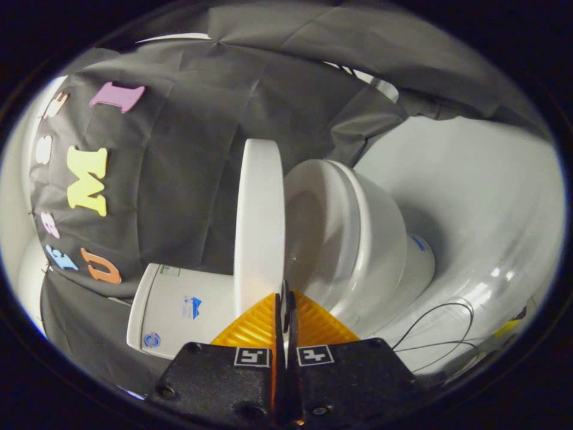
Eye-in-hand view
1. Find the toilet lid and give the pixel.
x=258, y=221
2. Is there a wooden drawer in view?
no
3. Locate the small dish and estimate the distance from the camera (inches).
not in view
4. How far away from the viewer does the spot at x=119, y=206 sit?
26.9 inches
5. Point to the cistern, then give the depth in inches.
x=176, y=307, 15.9 inches
